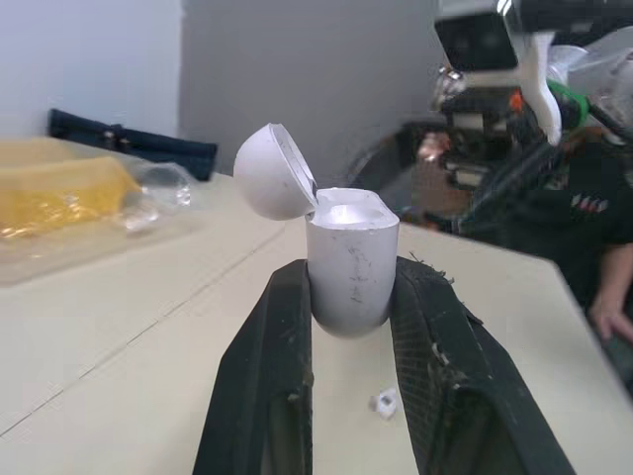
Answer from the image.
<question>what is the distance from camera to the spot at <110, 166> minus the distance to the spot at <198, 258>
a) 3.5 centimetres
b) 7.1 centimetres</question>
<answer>b</answer>
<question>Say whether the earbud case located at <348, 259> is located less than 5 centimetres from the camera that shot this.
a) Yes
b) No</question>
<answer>b</answer>
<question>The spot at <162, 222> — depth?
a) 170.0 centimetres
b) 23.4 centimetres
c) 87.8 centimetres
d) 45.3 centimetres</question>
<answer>d</answer>
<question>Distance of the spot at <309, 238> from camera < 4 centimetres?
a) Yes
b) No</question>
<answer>b</answer>
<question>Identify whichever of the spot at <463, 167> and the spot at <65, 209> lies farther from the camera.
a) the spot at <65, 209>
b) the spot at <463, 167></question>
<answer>a</answer>
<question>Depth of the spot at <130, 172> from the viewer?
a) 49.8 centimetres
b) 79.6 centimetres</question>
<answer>a</answer>
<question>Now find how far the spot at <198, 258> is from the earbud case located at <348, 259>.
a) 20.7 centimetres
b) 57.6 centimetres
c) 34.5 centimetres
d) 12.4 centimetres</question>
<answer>c</answer>
